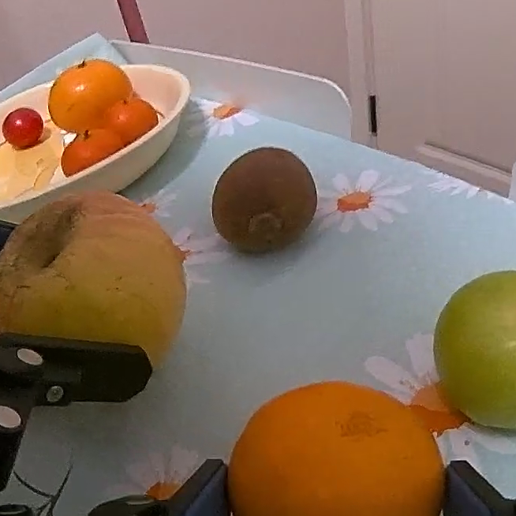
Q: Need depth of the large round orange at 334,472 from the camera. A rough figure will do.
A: 12cm
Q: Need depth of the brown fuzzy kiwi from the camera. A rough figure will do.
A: 26cm
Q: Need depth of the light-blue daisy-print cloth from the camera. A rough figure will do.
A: 25cm
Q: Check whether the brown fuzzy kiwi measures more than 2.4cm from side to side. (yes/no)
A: Yes
